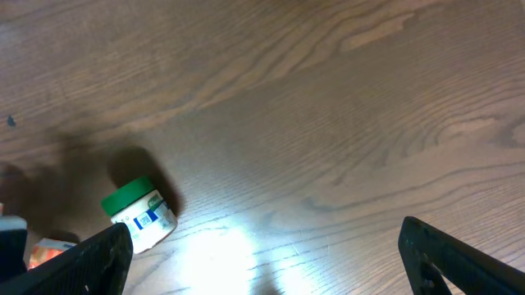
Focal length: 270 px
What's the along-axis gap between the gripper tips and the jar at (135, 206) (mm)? About 192mm.
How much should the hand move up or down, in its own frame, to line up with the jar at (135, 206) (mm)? Shift 130mm down.
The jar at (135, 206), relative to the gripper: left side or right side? Left, no doubt.
